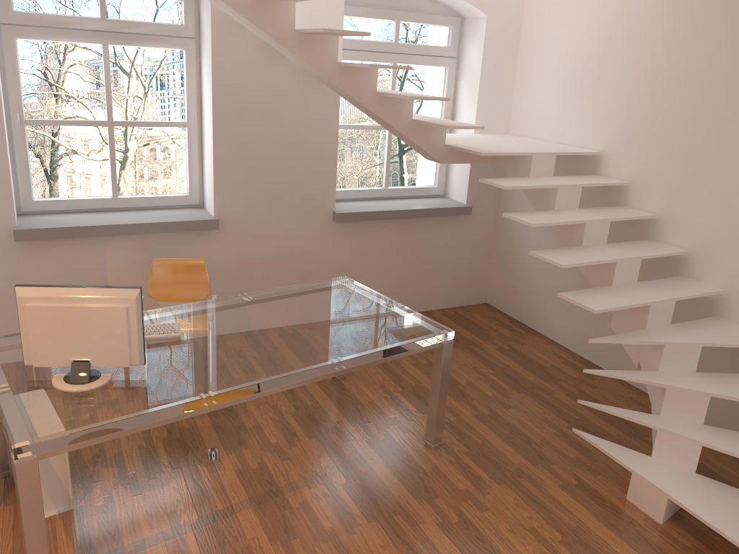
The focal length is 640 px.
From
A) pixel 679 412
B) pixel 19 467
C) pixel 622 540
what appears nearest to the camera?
pixel 19 467

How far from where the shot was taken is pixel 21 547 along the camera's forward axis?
2882 millimetres

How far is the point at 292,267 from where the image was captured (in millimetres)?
5216

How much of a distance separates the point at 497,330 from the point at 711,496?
2.56m

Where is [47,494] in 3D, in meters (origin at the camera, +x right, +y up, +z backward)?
(-1.54, -1.04, -3.06)

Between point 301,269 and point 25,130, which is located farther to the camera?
point 301,269

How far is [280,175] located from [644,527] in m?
3.37

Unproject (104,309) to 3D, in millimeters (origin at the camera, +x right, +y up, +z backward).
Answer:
(-1146, -139, -2765)

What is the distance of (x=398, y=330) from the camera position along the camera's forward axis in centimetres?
360

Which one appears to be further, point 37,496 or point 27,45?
point 27,45

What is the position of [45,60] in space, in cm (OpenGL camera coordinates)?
(-293, 196, -579)

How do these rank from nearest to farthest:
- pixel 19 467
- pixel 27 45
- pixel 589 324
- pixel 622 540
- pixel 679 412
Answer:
pixel 19 467, pixel 622 540, pixel 679 412, pixel 589 324, pixel 27 45

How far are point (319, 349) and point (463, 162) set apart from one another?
221 centimetres

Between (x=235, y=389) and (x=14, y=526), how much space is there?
1.27 m

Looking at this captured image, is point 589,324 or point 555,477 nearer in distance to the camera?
point 555,477

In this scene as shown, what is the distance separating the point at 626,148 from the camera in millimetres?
4640

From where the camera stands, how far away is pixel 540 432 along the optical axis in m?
4.08

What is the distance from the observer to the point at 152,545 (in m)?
2.94

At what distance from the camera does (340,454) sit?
3.71 meters

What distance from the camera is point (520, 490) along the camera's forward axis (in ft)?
11.5

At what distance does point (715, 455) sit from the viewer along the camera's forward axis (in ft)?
13.0

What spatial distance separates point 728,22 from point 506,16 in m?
1.94

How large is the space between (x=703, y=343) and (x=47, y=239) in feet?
13.6
